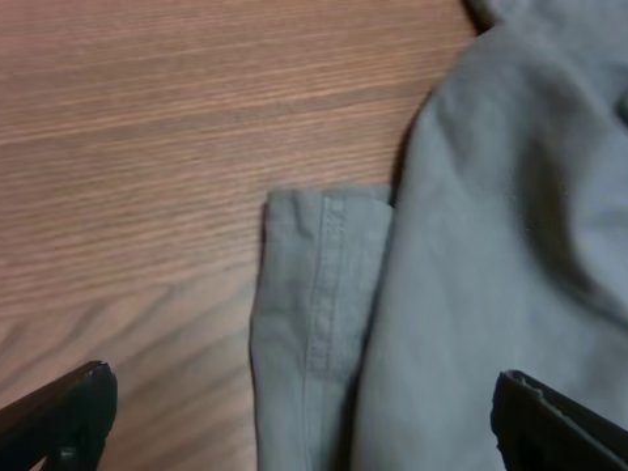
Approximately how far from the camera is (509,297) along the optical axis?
21.3 cm

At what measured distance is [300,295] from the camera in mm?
200

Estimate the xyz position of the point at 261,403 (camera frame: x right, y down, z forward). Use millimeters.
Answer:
(-23, 71, 179)

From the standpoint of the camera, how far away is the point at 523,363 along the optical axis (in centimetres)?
20.3

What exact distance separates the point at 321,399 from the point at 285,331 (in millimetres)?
33

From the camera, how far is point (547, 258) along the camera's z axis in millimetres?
217

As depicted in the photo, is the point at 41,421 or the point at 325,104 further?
the point at 325,104

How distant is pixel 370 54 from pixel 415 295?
0.16 metres

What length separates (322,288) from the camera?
0.20 metres

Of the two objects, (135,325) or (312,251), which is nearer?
(135,325)

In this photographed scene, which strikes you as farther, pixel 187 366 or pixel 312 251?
pixel 312 251

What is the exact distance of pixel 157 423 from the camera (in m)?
0.17

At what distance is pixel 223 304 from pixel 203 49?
0.15 metres

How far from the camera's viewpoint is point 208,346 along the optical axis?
185 mm

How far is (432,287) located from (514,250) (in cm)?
5.3

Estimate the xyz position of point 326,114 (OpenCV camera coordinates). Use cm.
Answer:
(0.7, -6.9, 24.2)

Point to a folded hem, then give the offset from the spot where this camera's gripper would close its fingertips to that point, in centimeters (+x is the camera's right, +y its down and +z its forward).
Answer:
(319, 301), offset (0.5, -0.3, 10.5)

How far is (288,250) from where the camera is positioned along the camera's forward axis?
207 millimetres
